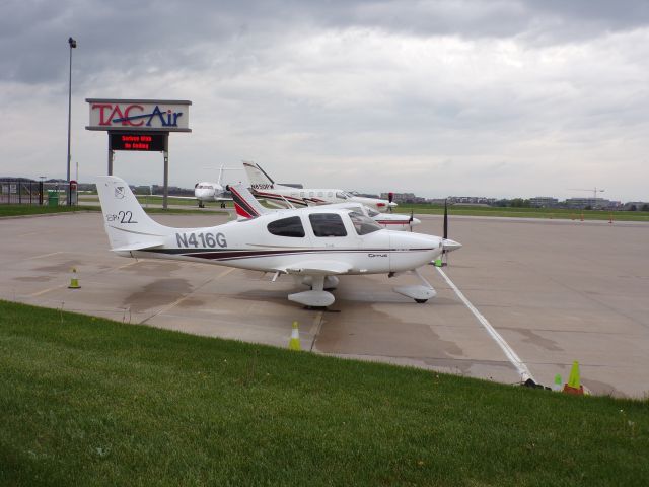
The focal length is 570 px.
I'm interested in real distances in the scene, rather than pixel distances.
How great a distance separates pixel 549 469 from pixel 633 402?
7.94ft

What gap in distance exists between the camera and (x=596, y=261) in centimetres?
2122

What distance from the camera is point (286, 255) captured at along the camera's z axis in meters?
11.8

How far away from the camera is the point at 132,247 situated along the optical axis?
486 inches

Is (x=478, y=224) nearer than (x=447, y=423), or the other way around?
(x=447, y=423)

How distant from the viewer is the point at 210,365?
644 cm

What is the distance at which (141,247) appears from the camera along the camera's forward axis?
1221cm

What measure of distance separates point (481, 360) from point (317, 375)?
294 cm

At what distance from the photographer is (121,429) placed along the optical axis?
4504mm

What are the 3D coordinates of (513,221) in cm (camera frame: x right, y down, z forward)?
(1659, -191, 5012)

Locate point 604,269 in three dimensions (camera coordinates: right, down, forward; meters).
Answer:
(9.32, 0.86, 18.98)

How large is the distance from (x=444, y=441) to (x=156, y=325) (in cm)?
632

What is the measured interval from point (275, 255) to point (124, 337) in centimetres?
462

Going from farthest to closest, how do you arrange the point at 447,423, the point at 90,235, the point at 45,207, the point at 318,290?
1. the point at 45,207
2. the point at 90,235
3. the point at 318,290
4. the point at 447,423

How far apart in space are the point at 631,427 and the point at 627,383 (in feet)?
8.43

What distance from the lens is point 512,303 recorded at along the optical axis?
12531 millimetres

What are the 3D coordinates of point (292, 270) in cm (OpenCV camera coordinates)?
(-64, 54, 1138)

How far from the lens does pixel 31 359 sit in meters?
6.14

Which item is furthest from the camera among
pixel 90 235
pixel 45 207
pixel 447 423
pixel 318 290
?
pixel 45 207

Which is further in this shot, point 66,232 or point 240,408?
point 66,232

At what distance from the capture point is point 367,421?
4.92m

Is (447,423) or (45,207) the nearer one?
(447,423)

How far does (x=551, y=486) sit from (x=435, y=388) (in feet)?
7.30
